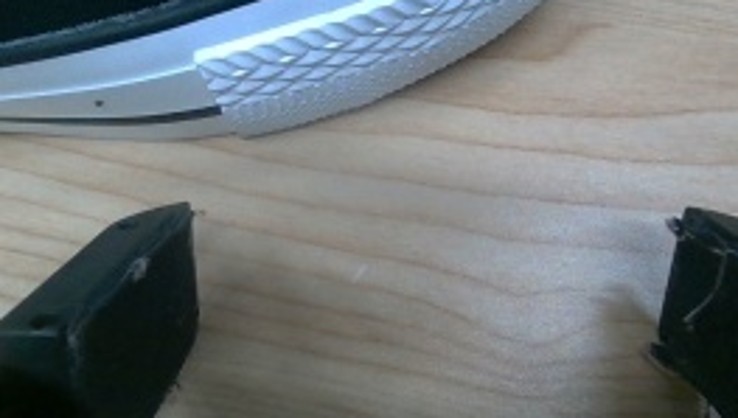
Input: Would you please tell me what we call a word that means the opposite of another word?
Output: A word that means the opposite of another word is called an antonym.
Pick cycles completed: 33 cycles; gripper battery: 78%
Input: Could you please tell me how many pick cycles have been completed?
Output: 33 pick cycles have been completed.
Input: Which lies at the greater depth: the spot at <282, 43> or the spot at <195, 147>?
Output: Seen from the camera, of the spot at <282, 43> and the spot at <195, 147> the further one is the spot at <195, 147>.
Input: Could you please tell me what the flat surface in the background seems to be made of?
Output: It seems to be made of light-coloured wood, or something with a wood finish.
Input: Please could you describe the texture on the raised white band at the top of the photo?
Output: It has a raised, rope-like or braided texture with rows of small bumps below.
Input: Estimate the distance between the camera and the spot at <65, 150>.
Output: The spot at <65, 150> is at a depth of 0.121 metres.
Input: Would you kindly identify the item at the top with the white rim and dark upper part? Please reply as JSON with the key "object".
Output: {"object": "sneaker"}
